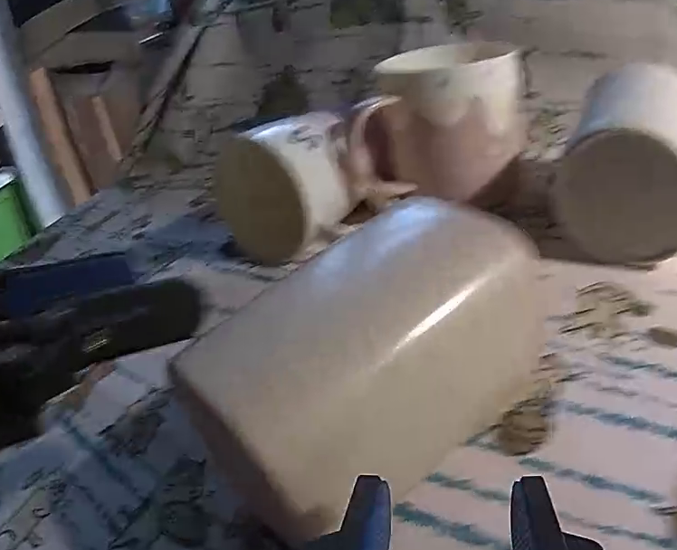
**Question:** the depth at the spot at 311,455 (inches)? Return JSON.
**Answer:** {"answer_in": 5.0}

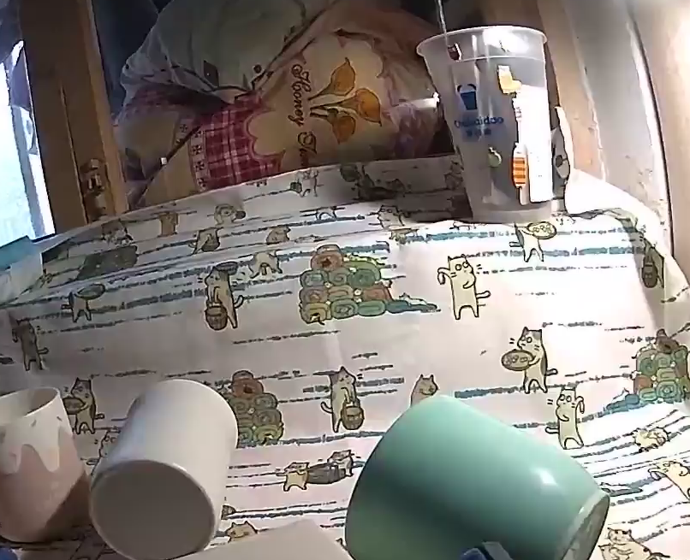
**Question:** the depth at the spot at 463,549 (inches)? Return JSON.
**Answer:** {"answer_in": 6.7}

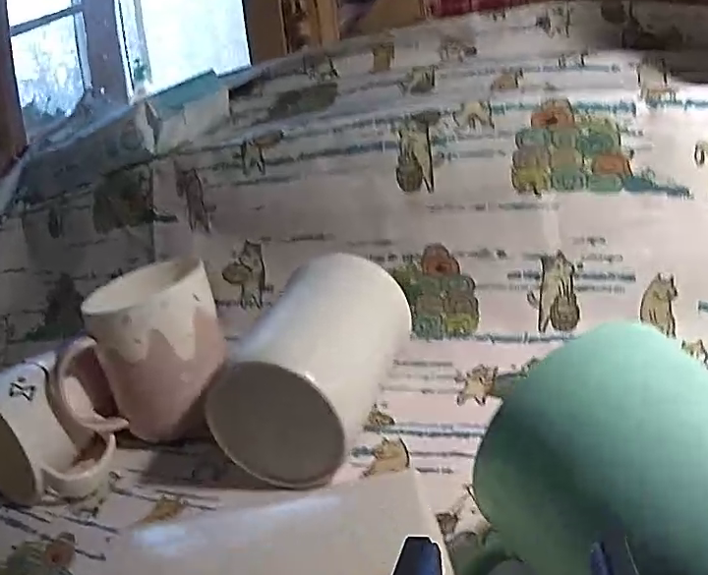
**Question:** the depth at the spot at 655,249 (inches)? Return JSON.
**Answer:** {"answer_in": 13.2}

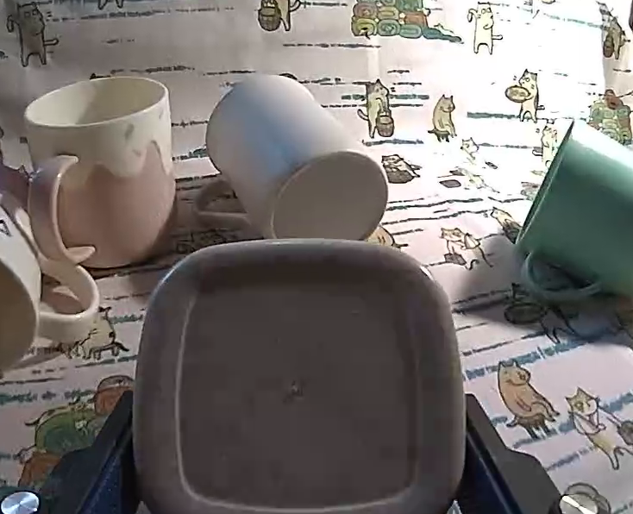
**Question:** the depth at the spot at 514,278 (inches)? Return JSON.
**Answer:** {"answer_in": 12.0}

